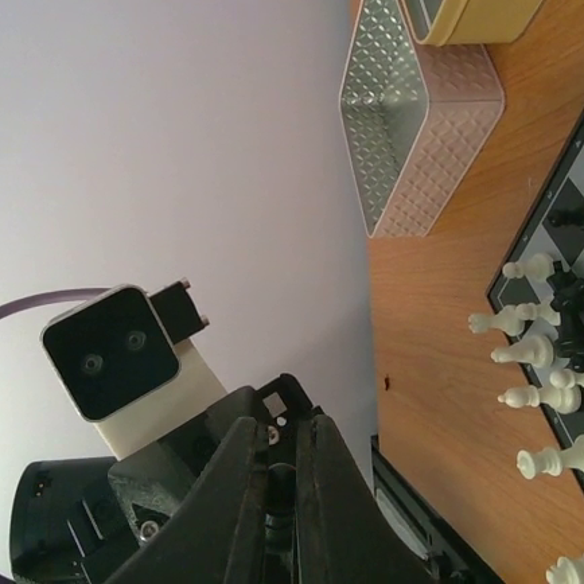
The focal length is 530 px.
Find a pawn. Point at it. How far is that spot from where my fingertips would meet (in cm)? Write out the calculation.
Where the fingertips would meet: at (287, 438), depth ≈ 9.6 cm
Pawn: at (538, 268), depth ≈ 26.9 cm
Ahead = object depth - fingertip depth = 26.9 - 9.6 = 17.3 cm
Right of the fingertips ≈ 13.2 cm
Down from the fingertips ≈ -2.7 cm
Straight-line distance = √(ahead² + right² + down²) = √(17.3² + 13.2² + (-2.7)²) = 21.9 cm
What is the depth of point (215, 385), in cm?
21.5
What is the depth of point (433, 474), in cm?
48.4
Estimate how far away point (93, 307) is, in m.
0.201
